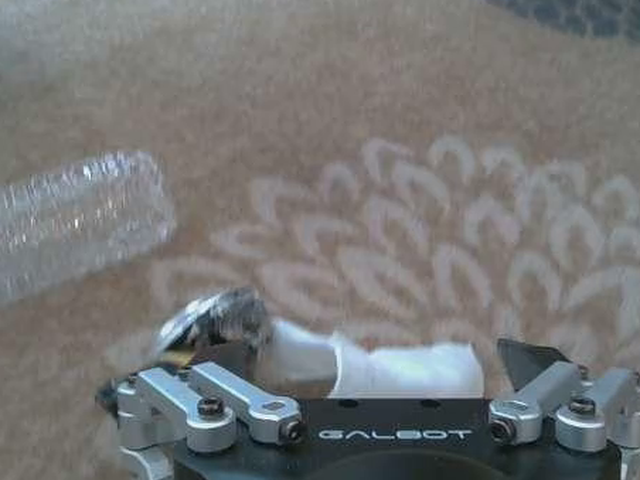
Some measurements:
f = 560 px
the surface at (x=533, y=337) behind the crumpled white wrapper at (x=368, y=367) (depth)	0.048 m.
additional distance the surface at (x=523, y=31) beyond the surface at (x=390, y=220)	0.186 m.
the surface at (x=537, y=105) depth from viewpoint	0.478 m.
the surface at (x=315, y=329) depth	0.321 m.
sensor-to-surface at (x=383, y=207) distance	0.389 m.
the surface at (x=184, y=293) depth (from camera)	0.337 m.
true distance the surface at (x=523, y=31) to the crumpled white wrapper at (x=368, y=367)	0.449 m.
